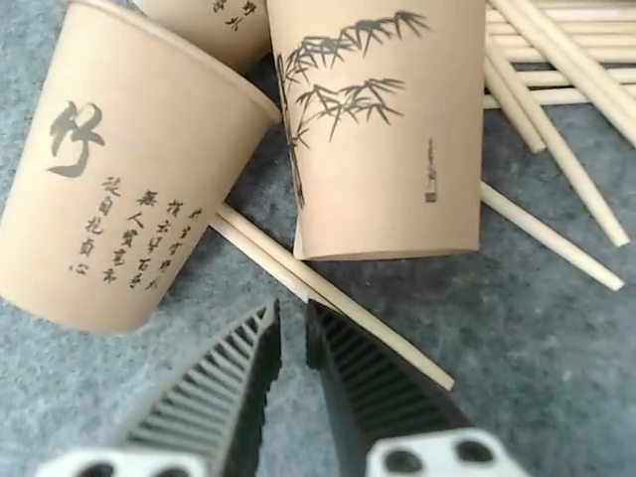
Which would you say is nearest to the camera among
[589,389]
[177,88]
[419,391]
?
[419,391]

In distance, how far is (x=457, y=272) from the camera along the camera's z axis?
0.16 metres

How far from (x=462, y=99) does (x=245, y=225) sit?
0.09m

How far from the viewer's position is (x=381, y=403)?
8.9cm

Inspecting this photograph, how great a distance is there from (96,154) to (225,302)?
0.237 feet

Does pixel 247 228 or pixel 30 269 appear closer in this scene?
pixel 30 269

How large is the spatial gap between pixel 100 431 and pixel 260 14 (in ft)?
0.53

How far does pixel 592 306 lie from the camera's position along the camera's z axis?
0.15 metres

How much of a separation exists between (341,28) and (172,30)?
0.219 ft

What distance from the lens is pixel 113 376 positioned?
170mm

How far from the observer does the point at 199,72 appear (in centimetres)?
12.0

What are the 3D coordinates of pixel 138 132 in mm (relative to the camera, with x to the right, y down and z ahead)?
(-48, -29, 122)

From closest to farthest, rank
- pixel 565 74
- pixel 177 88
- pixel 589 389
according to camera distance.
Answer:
pixel 177 88 → pixel 589 389 → pixel 565 74

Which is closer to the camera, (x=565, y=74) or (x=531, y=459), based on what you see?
(x=531, y=459)

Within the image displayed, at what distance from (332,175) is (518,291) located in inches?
3.22

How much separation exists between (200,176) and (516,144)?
117 millimetres

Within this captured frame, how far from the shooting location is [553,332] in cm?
15.0

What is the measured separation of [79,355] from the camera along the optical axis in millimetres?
175

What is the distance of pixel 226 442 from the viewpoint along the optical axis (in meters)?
0.08

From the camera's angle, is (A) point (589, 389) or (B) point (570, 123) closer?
(A) point (589, 389)

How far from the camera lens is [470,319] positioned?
0.15 meters

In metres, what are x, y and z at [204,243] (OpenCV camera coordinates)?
(-0.045, 0.002, 0.180)

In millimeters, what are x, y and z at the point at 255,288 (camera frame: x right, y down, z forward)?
(-23, 19, 171)
